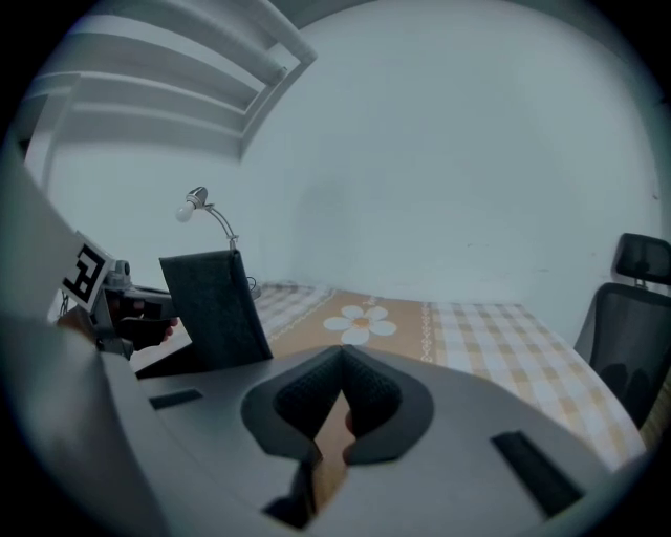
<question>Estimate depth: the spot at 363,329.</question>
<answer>Approximately 13.8 inches</answer>
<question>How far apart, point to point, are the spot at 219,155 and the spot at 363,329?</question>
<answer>Approximately 41.2 inches</answer>
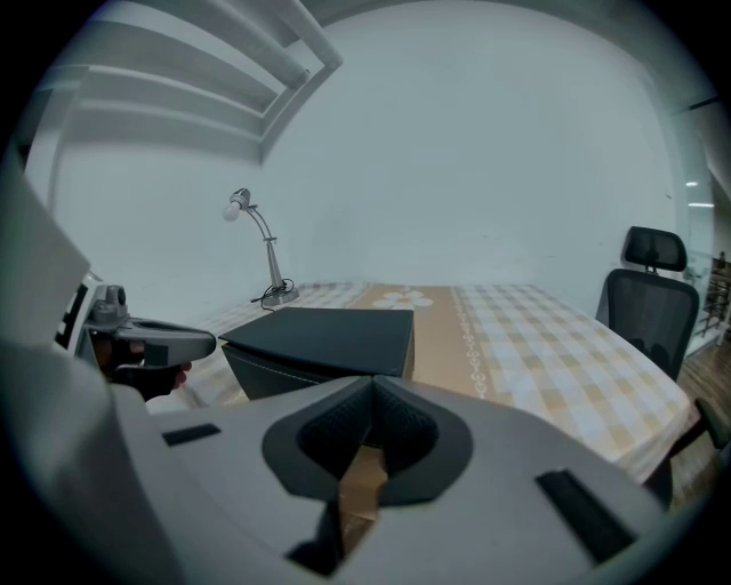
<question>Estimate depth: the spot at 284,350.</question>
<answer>Approximately 5.3 inches</answer>
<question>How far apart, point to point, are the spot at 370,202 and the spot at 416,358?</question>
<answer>Approximately 23.0 inches</answer>
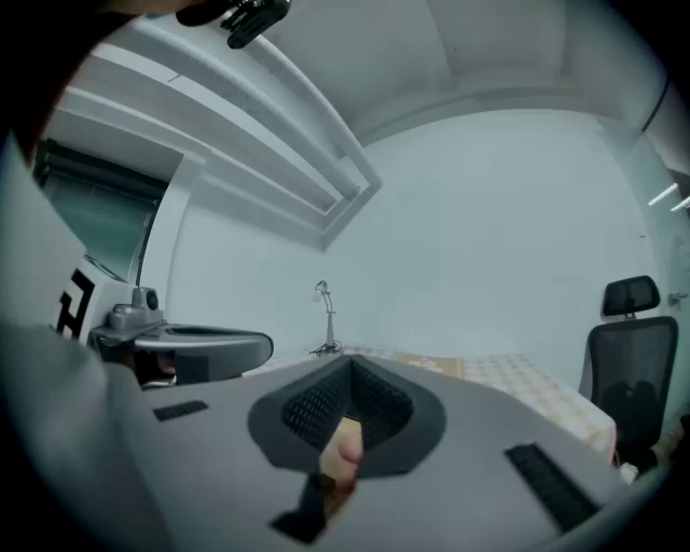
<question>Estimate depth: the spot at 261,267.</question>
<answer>Approximately 33.5 inches</answer>
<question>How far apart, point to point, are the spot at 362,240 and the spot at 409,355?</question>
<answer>Approximately 30.1 inches</answer>
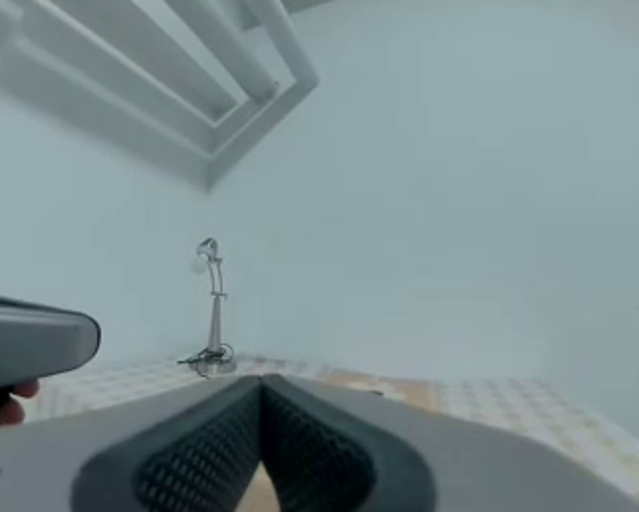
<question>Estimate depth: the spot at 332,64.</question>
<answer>Approximately 45.0 inches</answer>
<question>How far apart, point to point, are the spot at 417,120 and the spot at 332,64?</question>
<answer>Approximately 18.2 inches</answer>
